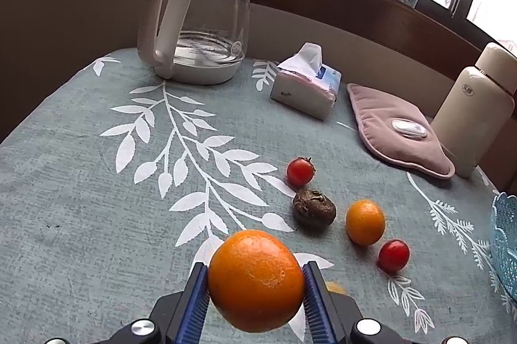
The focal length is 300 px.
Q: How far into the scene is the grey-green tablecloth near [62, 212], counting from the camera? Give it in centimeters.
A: around 20.3 cm
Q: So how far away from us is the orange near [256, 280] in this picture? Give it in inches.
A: around 4.1 in
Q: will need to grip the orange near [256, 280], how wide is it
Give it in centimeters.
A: around 3.9 cm
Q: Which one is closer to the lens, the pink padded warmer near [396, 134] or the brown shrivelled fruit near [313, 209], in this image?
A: the brown shrivelled fruit
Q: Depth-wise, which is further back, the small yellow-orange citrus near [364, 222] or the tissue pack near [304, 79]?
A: the tissue pack
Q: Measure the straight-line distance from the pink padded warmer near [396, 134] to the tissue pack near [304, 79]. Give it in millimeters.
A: around 161 mm
